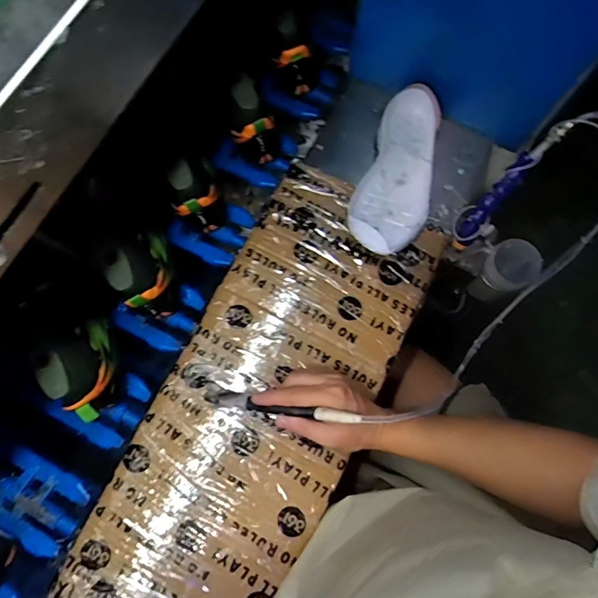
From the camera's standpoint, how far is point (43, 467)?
56.7 centimetres

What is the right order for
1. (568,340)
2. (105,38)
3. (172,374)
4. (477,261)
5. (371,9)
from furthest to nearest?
(568,340) → (371,9) → (477,261) → (172,374) → (105,38)

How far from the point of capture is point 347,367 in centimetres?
56.9

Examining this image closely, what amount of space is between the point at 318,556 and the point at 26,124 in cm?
47.2

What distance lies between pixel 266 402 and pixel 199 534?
175 mm

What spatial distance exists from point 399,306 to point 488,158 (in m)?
0.30

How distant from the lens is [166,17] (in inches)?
12.19

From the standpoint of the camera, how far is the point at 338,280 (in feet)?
1.95

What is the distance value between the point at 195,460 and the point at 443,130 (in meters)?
0.56

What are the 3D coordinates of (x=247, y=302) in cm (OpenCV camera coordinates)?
(-6.7, 0.4, 58.2)

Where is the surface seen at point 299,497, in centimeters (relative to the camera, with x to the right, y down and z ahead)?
(0.0, 23.3, 52.5)

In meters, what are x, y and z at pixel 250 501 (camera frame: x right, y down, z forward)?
(-0.056, 0.236, 0.522)

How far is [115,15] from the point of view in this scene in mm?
265

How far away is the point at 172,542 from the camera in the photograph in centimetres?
50.6

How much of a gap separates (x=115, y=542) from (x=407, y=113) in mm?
665

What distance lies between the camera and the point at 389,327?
58.4 cm

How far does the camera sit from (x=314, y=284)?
0.59 meters

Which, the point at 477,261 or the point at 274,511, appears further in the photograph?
the point at 477,261

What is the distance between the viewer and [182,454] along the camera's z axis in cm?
52.9

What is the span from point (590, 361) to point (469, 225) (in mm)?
1114

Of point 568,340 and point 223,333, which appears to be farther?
point 568,340

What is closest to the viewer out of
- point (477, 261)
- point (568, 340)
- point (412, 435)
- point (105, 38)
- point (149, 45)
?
point (105, 38)

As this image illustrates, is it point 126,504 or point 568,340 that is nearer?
point 126,504
